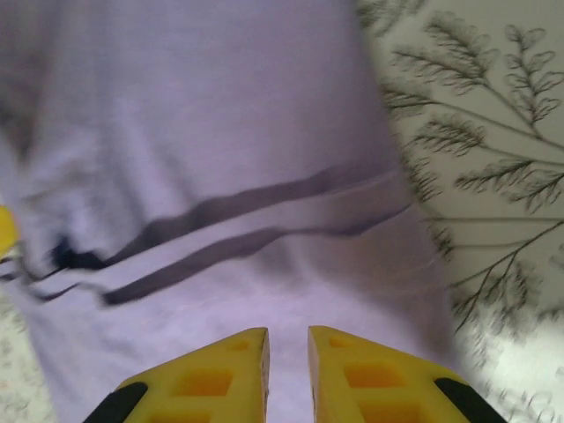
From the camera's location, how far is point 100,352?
20.3 centimetres

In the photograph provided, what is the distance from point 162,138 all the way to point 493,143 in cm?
11.7

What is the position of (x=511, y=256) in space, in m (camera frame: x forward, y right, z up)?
(0.089, 0.060, -0.012)

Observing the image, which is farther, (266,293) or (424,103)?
(266,293)

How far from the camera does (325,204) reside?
0.358 feet

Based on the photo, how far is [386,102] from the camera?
0.097m

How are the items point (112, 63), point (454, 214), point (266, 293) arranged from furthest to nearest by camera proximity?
point (112, 63) → point (266, 293) → point (454, 214)

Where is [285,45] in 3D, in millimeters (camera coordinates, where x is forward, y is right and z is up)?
(107, 0, 52)

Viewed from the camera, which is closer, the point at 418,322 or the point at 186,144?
the point at 418,322

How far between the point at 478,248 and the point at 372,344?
41mm

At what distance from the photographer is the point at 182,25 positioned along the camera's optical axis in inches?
4.91

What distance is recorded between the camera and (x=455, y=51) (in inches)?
3.35

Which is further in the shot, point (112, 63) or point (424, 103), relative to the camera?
point (112, 63)

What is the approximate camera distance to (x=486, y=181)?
88mm

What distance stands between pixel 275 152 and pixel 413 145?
0.045 metres

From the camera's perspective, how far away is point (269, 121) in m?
0.116

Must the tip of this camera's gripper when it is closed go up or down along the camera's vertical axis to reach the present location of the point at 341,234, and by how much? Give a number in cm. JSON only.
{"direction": "up", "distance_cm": 2.8}

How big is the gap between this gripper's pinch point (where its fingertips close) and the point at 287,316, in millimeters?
32

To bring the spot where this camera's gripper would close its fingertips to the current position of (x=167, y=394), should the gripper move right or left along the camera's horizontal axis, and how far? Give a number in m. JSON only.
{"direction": "left", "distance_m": 0.022}

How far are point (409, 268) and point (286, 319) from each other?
0.049 metres

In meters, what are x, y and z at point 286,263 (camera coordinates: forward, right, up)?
(0.118, 0.001, -0.018)

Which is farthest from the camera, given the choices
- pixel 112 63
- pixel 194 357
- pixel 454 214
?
pixel 112 63

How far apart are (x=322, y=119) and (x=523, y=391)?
0.320ft

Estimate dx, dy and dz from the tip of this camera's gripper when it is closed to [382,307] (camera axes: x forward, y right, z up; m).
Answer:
(0.014, 0.029, 0.005)

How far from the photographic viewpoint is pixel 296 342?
0.127 metres

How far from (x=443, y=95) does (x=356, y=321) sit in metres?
0.072

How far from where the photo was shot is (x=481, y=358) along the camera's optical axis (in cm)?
10.0
